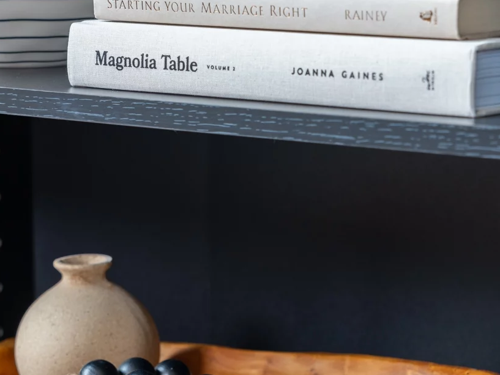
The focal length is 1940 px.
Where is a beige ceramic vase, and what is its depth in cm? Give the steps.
Location: (82, 324)
Edges: (15, 355), (137, 300)
Apparent span = √((137 − 15)² + (355 − 300)²) = 134 px
True span ≈ 9.1 cm
Distance from the camera = focal length × true span / apparent span = 1940 × 9.1 / 134 = 131.7 cm
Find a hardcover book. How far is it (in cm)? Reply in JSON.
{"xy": [305, 68], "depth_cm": 105.0}
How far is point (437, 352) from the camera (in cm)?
137.1
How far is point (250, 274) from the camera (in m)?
1.455
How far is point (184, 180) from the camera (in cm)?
146.9
